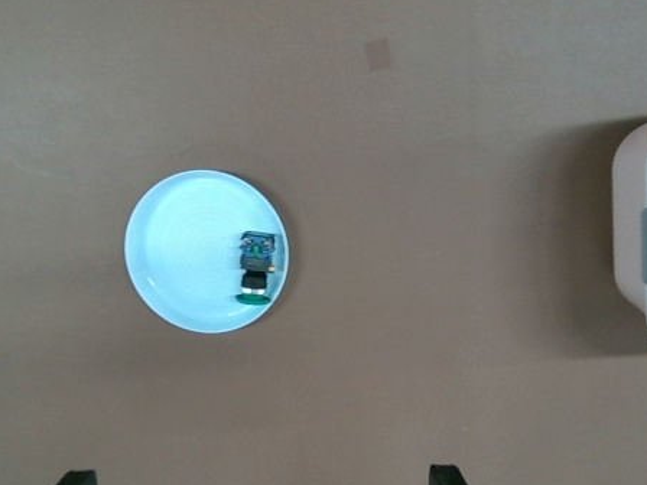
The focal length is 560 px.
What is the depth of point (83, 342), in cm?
67.4
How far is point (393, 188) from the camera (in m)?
0.598
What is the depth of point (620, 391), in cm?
62.1
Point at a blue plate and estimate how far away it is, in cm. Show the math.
Position in the image: (175, 274)
Endpoints: (124, 251), (289, 251)
Apparent size = 289 - 124 = 165 px
Physical size ≈ 18.5 cm
Depth = focal length · physical size / apparent size = 560 · 18.5 / 165 = 62.8 cm
